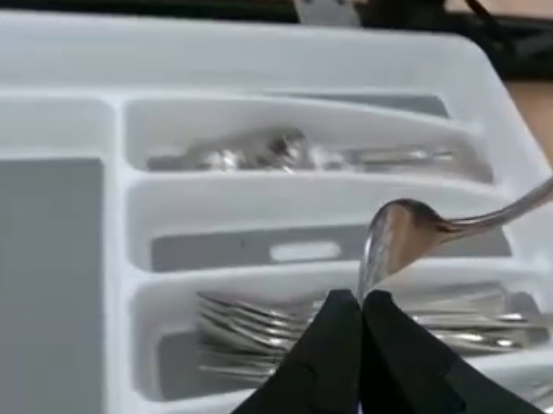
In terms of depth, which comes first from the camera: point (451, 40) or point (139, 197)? point (139, 197)
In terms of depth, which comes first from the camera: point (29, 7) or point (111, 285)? point (111, 285)
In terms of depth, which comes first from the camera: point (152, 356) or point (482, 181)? point (152, 356)
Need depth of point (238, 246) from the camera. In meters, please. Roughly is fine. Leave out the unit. 0.31
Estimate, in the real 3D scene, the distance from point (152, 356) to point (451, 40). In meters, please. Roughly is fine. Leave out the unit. 0.31
